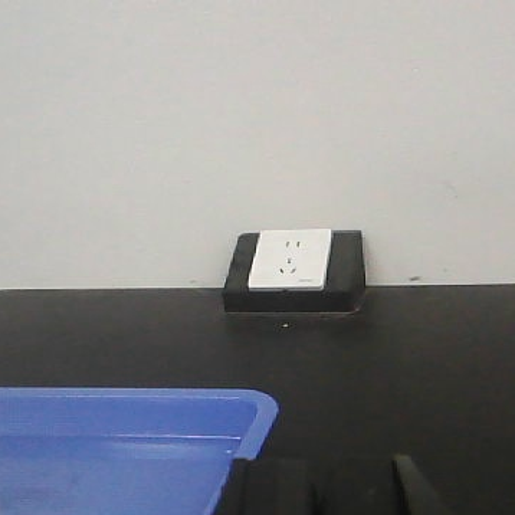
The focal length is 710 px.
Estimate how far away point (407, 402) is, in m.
0.549
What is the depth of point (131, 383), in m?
0.627
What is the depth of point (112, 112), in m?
0.833
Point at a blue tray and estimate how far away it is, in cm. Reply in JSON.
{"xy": [110, 475], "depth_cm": 48.4}
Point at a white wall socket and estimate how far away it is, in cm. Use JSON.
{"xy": [292, 258], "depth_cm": 79.3}
